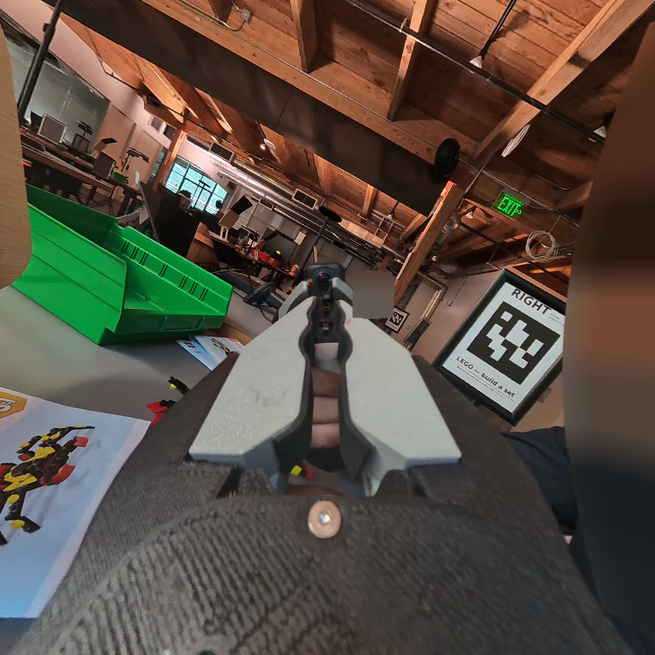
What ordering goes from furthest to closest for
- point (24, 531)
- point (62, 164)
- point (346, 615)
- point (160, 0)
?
point (160, 0)
point (62, 164)
point (24, 531)
point (346, 615)

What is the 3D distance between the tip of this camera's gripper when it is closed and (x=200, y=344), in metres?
0.35

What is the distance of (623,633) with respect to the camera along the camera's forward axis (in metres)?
0.23

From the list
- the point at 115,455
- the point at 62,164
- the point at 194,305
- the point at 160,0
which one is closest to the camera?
the point at 115,455

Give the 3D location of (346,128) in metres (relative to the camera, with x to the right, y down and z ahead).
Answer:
(0.253, -2.717, 3.745)

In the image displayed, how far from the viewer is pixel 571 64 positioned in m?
1.99

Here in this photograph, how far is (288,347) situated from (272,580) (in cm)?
6.4

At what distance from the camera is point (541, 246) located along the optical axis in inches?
151.04

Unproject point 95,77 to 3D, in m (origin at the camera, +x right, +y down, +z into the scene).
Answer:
(-4.182, -4.514, 4.957)

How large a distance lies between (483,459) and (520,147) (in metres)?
4.33

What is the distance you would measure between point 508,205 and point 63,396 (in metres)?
4.50

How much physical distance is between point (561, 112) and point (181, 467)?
3876 mm

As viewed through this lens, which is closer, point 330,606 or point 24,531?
point 330,606

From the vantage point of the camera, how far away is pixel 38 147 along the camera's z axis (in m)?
1.51

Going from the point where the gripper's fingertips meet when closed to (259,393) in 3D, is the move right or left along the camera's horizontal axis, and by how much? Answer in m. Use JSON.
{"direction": "left", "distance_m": 0.020}

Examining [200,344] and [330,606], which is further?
[200,344]

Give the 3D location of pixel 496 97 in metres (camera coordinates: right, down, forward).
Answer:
(1.734, -2.357, 2.819)

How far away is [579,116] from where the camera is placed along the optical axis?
250.4 cm

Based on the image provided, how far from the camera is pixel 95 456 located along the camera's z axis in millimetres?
186

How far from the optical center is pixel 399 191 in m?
3.92

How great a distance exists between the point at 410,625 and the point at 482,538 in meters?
0.02

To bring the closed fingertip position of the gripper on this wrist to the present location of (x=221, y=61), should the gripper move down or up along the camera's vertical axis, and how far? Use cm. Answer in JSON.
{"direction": "up", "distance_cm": 354.1}

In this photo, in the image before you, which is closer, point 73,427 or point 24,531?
point 24,531

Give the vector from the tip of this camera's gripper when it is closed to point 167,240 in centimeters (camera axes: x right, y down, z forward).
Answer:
(-43.3, -22.0, 59.2)

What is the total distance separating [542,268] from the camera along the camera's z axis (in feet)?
14.61

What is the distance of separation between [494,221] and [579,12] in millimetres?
2631

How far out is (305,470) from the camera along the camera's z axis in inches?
11.33
